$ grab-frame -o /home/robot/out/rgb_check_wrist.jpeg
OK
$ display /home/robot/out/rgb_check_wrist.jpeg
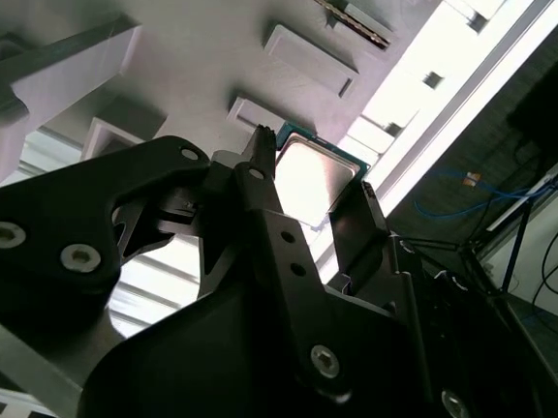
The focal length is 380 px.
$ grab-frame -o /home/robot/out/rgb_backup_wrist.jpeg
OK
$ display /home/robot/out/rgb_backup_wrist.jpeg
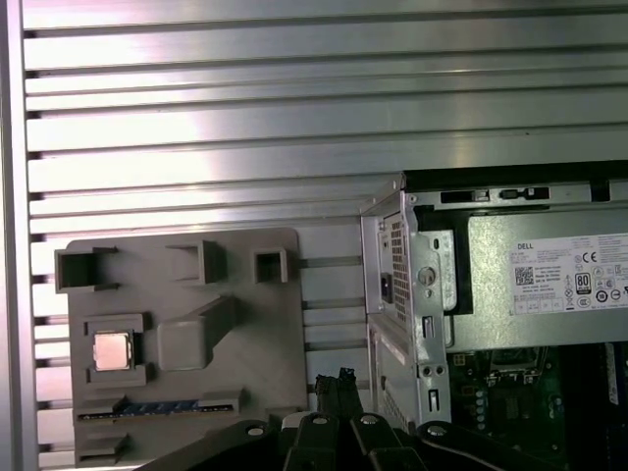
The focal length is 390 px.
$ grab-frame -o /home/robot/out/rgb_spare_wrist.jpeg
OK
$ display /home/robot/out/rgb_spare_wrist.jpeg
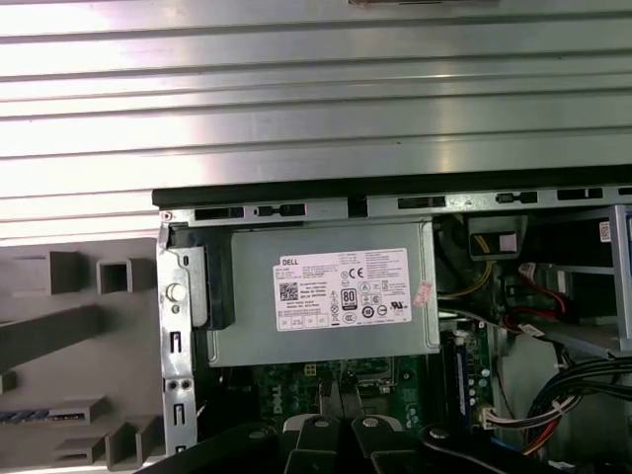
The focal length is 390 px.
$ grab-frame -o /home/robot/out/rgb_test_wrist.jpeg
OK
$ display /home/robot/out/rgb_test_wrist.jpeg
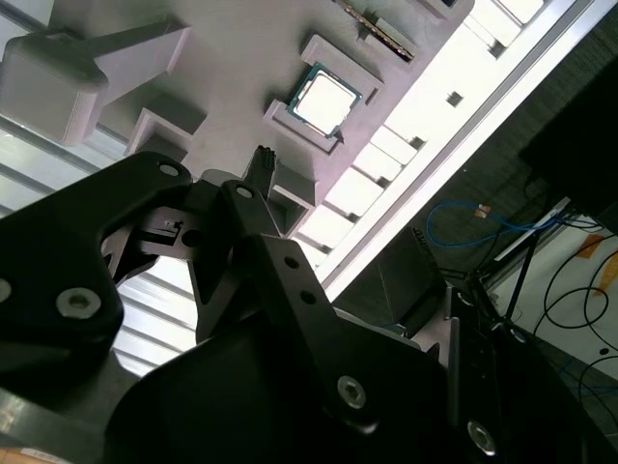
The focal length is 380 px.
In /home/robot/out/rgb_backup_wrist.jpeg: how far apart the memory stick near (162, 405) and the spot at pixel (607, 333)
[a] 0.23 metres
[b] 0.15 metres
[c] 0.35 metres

[c]

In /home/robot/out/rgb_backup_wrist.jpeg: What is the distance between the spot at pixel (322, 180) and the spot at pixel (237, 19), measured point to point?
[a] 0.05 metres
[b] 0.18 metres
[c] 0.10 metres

[b]

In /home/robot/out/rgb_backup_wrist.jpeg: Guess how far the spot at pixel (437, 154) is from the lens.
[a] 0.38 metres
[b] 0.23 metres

[a]

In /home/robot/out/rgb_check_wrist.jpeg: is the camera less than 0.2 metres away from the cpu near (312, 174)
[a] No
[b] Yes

[b]

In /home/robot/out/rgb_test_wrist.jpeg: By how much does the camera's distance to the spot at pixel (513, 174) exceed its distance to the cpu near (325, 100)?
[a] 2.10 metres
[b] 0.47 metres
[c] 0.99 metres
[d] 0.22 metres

[c]

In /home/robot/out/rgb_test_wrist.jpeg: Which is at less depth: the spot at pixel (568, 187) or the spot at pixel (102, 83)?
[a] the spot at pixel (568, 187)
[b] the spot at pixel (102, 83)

[b]

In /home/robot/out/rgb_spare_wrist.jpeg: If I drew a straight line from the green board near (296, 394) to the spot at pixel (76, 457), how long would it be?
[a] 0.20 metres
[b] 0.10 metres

[a]

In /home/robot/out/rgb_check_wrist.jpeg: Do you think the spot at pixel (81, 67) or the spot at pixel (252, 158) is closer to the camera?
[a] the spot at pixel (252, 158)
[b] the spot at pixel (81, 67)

[a]

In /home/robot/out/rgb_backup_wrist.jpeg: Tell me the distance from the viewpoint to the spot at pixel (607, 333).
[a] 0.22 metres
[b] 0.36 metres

[a]

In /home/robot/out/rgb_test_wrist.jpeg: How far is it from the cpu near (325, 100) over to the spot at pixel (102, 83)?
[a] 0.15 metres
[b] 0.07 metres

[a]

